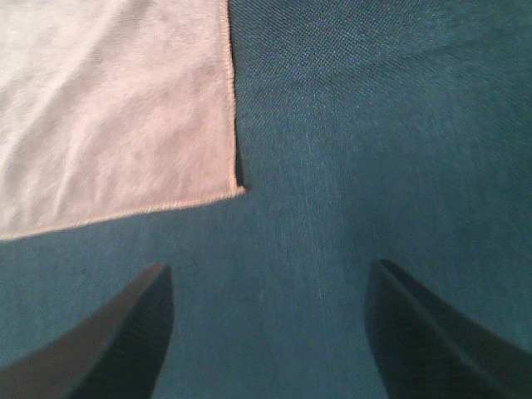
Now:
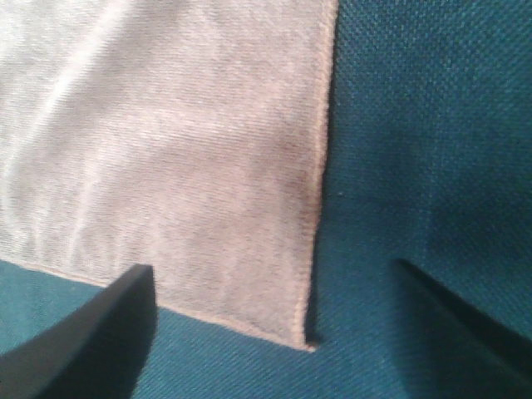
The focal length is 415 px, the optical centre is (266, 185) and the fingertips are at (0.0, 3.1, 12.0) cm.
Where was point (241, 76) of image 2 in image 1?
[180, 44]
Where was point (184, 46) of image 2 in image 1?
[144, 38]
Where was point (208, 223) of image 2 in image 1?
[166, 138]
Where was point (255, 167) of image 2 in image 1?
[193, 89]
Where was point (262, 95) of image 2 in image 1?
[193, 50]
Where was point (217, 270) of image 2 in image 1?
[174, 168]
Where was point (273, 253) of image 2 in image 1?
[211, 139]
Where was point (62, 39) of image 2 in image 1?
[58, 57]
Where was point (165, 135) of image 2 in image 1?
[134, 89]
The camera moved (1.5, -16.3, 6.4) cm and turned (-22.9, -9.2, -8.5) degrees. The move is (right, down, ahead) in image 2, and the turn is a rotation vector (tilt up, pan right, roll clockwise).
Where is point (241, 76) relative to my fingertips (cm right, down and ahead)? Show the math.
In image 1: (180, 44)
Lens distortion: small
Corrected for the turn = (180, 44) rotated by (22.9, 9.2, 8.5) degrees = (276, -189)
Shift in y = -189 - 76 = -265 px
Pixels from centre = -189 - 185 = -374 px
Depth = (focal length * move down - pixels from centre * move ahead) / shift = (415 * (-16.3) - (-374) * 6.4) / (-265) = (-6764.5 - (-2393.6)) / (-265) = -4370.9 / (-265) = 16.5 cm
Right of the camera = (x - centre x) * depth / focal length = (241 - 266) * 16.5 / 415 = -1.0 cm
Down from the camera = (y - centre y) * depth / focal length = (76 - 185) * 16.5 / 415 = -4.3 cm
From the fingertips = (right, down, depth) - fingertips = (-1.0, -4.3, 16.5) - (0.0, 3.1, 12.0) = (-1.0, -7.4, 4.5) cm
Would closing now pinch that exact spot? no
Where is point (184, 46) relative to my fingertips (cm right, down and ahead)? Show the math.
In image 1: (144, 38)
Lens distortion: small
Corrected for the turn = (144, 38) rotated by (22.9, 9.2, 8.5) degrees = (233, -201)
Shift in y = -201 - 46 = -247 px
Pixels from centre = -201 - 185 = -386 px
Depth = (focal length * move down - pixels from centre * move ahead) / shift = (415 * (-16.3) - (-386) * 6.4) / (-247) = (-6764.5 - (-2470.4)) / (-247) = -4294.1 / (-247) = 17.4 cm
Right of the camera = (x - centre x) * depth / focal length = (184 - 266) * 17.4 / 415 = -3.4 cm
Down from the camera = (y - centre y) * depth / focal length = (46 - 185) * 17.4 / 415 = -5.8 cm
From the fingertips = (right, down, depth) - fingertips = (-3.4, -5.8, 17.4) - (0.0, 3.1, 12.0) = (-3.4, -8.9, 5.4) cm
Would closing now pinch that exact spot? no
